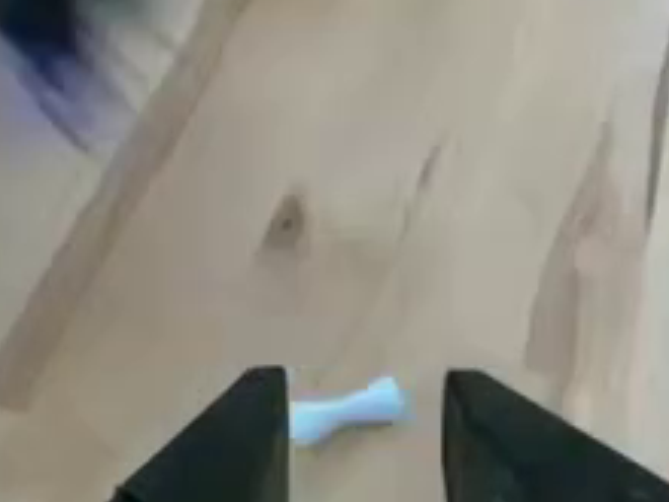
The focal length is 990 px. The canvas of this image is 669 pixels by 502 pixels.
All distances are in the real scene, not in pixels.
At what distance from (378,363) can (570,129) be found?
0.090 m

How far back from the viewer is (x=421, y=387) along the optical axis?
0.701ft

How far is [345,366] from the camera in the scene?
0.215 metres

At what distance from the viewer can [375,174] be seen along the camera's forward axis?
249 mm

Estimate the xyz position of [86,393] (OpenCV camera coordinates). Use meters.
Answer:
(-0.053, 0.030, 0.206)

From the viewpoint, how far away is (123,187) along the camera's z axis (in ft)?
0.788

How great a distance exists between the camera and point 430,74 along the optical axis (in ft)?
0.891

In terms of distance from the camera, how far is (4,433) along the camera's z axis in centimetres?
20.0

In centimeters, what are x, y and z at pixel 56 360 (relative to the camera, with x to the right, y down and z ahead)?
(-6.1, 2.4, 21.1)

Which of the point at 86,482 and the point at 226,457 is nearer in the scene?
the point at 226,457

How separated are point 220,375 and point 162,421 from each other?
0.016 meters

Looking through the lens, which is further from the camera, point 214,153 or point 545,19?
point 545,19

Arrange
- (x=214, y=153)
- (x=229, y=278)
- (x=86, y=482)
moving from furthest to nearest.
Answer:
(x=214, y=153) → (x=229, y=278) → (x=86, y=482)

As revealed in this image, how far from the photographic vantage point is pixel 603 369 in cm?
22.0

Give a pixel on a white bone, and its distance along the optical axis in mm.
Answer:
(348, 409), 209 mm

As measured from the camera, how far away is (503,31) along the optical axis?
284 mm

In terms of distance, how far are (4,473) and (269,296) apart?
0.225 feet

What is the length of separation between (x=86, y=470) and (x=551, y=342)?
0.105 m
